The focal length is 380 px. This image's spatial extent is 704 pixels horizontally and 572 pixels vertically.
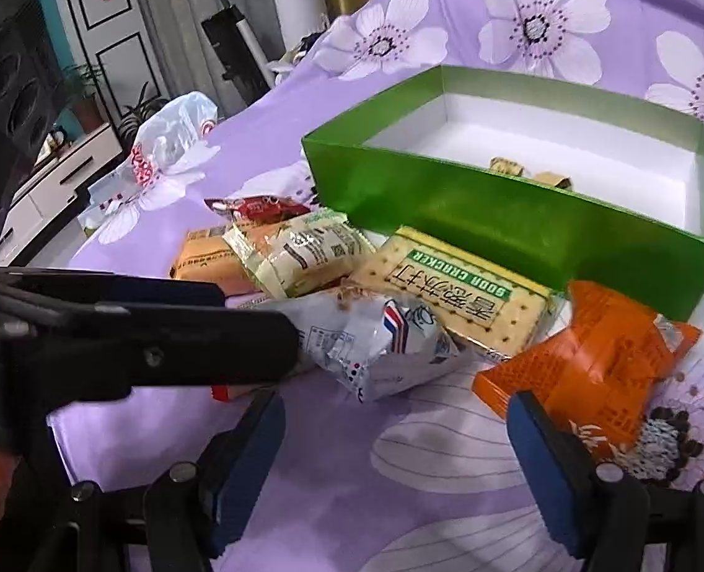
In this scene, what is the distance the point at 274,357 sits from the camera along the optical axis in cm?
9.0

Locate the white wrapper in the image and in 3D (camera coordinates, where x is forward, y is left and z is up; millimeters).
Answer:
(387,339), at (142, -13, -20)

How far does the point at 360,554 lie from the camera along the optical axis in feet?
0.413

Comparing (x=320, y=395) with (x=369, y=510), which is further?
(x=320, y=395)

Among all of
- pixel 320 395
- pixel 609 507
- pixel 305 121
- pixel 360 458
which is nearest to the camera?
pixel 609 507

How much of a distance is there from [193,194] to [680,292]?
0.432 meters

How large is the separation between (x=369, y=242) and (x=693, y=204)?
24.8 centimetres

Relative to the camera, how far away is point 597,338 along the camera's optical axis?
4.66 inches

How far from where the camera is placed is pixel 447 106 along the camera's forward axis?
37.1cm

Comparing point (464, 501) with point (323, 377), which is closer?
point (464, 501)

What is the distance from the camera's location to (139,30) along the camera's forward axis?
1.694 metres

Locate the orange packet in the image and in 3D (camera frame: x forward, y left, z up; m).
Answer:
[591, 364], at (0.115, -0.085, -0.028)

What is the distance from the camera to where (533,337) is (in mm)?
171

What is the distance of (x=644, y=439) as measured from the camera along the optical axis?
123 mm

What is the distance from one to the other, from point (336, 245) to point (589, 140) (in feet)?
0.855

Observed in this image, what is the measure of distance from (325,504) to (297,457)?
0.090 feet

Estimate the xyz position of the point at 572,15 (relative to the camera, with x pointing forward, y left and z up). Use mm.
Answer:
(378, -301, 401)

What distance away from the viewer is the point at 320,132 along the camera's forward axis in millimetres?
268

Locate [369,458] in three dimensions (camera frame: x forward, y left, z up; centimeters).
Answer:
(15.8, -0.6, -7.7)

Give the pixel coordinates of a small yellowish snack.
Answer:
(548, 179)
